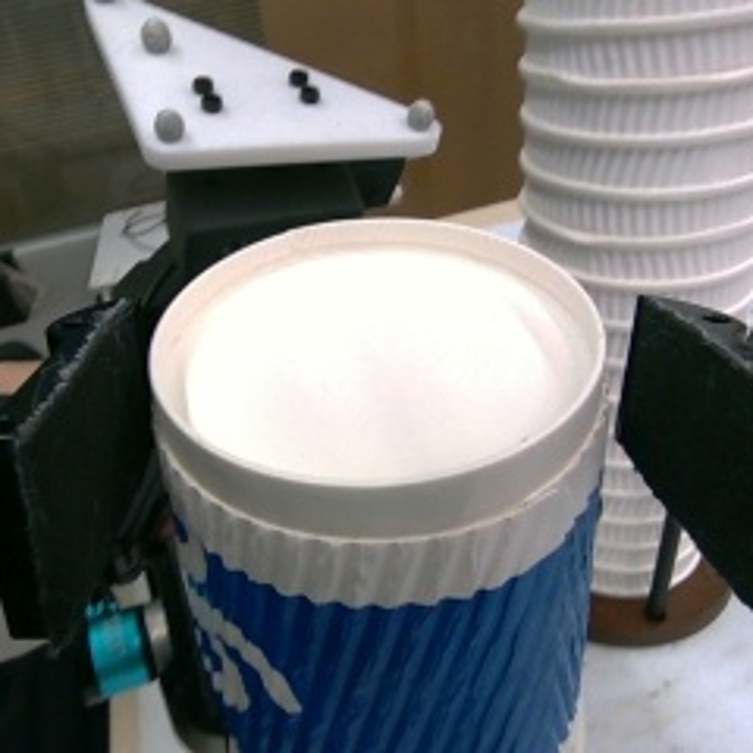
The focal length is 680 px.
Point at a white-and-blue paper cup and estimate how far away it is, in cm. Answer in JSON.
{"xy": [381, 352], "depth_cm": 9.8}
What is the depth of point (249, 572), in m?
0.081
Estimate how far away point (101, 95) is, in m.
2.367
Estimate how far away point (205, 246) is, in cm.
14.3
